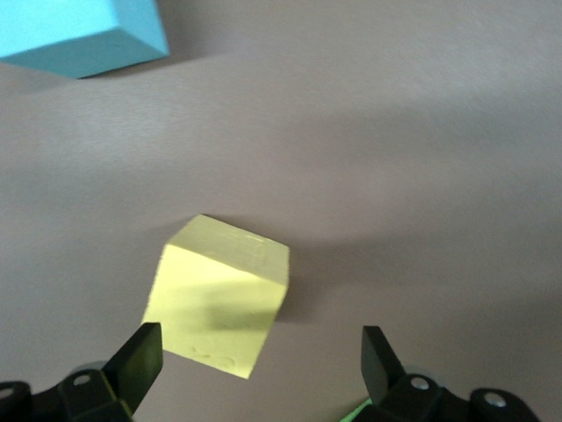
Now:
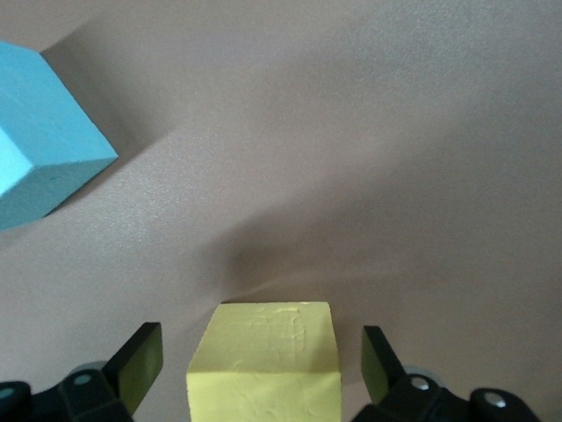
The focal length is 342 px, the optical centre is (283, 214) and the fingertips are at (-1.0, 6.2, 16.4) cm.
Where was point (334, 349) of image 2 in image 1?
[285, 274]
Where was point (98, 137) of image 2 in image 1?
[161, 30]
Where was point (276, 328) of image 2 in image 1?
[243, 245]
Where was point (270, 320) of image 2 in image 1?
[240, 239]
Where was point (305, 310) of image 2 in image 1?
[269, 244]
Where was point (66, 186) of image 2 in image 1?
[117, 59]
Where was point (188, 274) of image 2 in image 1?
[184, 179]
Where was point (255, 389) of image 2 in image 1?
[216, 277]
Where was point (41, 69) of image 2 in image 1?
out of view
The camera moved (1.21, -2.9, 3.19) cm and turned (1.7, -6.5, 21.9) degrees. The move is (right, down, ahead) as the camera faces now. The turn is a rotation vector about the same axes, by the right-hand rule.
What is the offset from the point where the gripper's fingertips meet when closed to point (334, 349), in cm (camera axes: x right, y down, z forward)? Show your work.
Match in image 1: (285, 274)
Lens distortion: small
Without the rotation = (285, 274) rotated by (-1.7, 6.5, -21.9) degrees = (348, 272)
Disparity in y = 272 - 349 = -77 px
Pixels from centre = 272 - 214 = 58 px
Depth = (focal length × move down - pixels from centre × move ahead) / disparity = (342 × (-2.9) - 58 × 3.19) / (-77) = (-991.8 - 185.02) / (-77) = -1176.82 / (-77) = 15.3 cm
Right of the camera = (x - centre x) × depth / focal length = (334 - 283) × 15.3 / 342 = 2.3 cm
Down from the camera = (y - centre y) × depth / focal length = (349 - 214) × 15.3 / 342 = 6.0 cm
Offset = (right, down, depth) - fingertips = (2.3, 6.0, 15.3) - (-1.0, 6.2, 16.4) = (3.3, -0.2, -1.1) cm
Is that point where the fingertips would close? maybe
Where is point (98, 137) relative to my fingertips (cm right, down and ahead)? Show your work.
Match in image 1: (161, 30)
Lens distortion: small
Without the rotation = (161, 30) rotated by (-1.7, 6.5, -21.9) degrees = (150, 98)
Disparity in x = 150 - 98 = 52 px
Pixels from centre = 150 - 283 = -133 px
Depth = (focal length × move right - pixels from centre × move ahead) / disparity = (342 × 1.21 - (-133) × 3.19) / 52 = (413.82 - (-424.27)) / 52 = 838.09 / 52 = 16.1 cm
Right of the camera = (x - centre x) × depth / focal length = (98 - 283) × 16.1 / 342 = -8.7 cm
Down from the camera = (y - centre y) × depth / focal length = (137 - 214) × 16.1 / 342 = -3.6 cm
Offset = (right, down, depth) - fingertips = (-8.7, -3.6, 16.1) - (-1.0, 6.2, 16.4) = (-7.7, -9.8, -0.3) cm
Is that point where the fingertips would close? no
